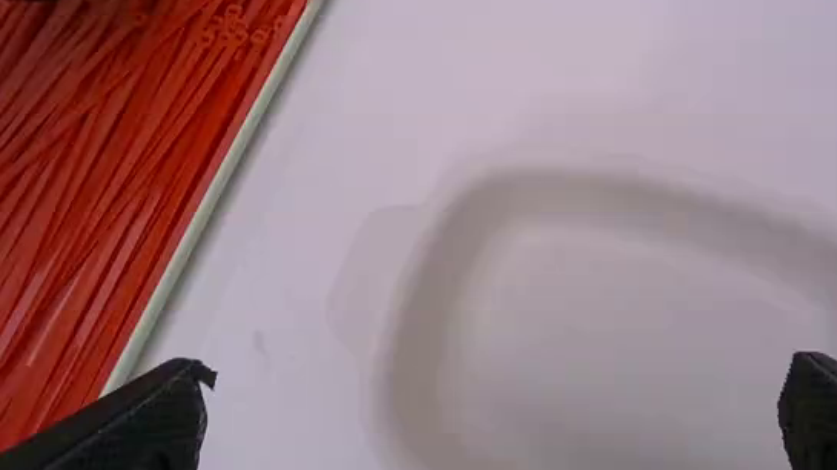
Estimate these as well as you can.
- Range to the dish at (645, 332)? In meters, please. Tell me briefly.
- Close to 0.251 metres.
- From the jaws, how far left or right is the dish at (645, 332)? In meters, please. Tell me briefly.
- It's 0.062 metres to the right.
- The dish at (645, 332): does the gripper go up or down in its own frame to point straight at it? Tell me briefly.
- Move the gripper down.
